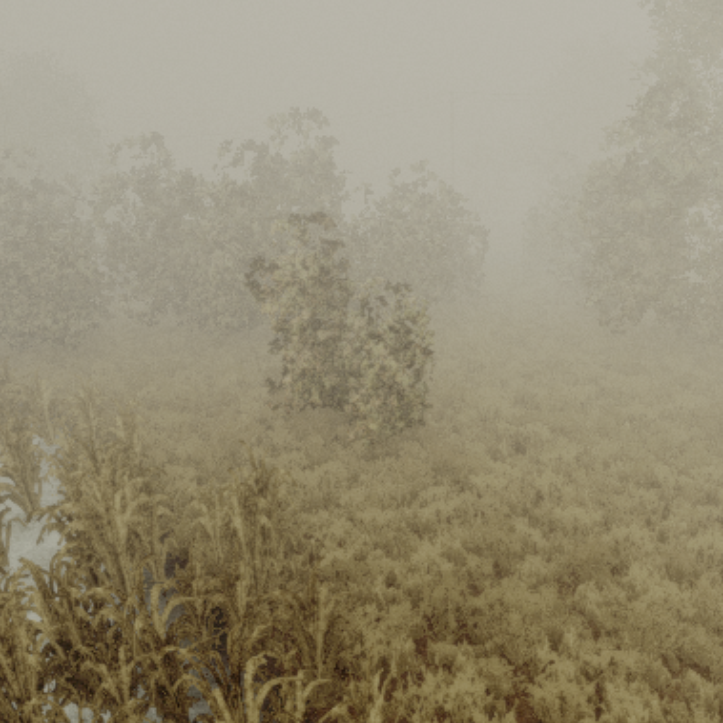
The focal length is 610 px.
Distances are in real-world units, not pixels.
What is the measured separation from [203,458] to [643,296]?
1277 cm

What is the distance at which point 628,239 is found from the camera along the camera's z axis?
16.7 m

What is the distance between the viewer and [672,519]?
8.48 m

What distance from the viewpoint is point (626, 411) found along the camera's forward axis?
41.0 feet

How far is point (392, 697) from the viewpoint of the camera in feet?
21.3

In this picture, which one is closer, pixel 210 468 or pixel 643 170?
pixel 210 468

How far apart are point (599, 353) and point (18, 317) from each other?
714 inches

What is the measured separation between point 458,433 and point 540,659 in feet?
21.7

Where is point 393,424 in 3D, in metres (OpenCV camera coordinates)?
(0.61, 1.12, 11.26)

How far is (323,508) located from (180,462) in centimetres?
306

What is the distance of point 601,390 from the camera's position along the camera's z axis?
1456 centimetres

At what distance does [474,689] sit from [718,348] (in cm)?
1315

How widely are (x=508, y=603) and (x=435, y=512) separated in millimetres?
2823

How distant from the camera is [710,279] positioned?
15936 mm

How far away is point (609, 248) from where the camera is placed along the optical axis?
1716 centimetres

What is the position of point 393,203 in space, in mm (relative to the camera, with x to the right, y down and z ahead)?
(1199, -5791, 21815)

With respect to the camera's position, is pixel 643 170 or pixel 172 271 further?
pixel 172 271

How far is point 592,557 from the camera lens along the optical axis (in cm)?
755

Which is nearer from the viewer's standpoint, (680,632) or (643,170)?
(680,632)

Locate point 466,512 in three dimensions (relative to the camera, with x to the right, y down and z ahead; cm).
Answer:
(164, 231, 955)

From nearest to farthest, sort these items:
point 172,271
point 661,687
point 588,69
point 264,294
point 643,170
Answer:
point 661,687
point 264,294
point 643,170
point 172,271
point 588,69

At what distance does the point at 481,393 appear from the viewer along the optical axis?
548 inches

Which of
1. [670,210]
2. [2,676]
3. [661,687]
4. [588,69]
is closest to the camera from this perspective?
[2,676]
